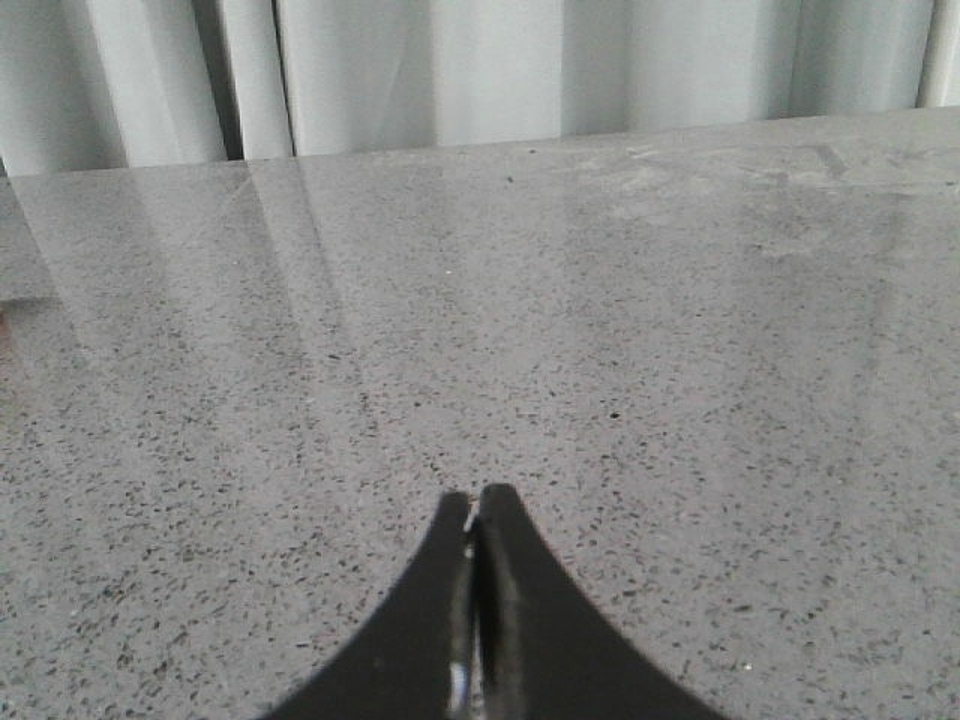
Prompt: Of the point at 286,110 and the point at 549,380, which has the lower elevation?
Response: the point at 549,380

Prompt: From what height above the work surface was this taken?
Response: approximately 155 millimetres

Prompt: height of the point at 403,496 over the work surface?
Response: approximately 0 millimetres

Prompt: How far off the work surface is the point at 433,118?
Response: approximately 22 millimetres

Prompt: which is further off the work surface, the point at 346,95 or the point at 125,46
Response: the point at 125,46

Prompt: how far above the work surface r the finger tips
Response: approximately 71 millimetres

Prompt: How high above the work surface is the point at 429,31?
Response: approximately 90 millimetres

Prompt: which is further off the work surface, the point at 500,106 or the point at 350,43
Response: the point at 350,43

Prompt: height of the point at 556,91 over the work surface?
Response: approximately 37 millimetres

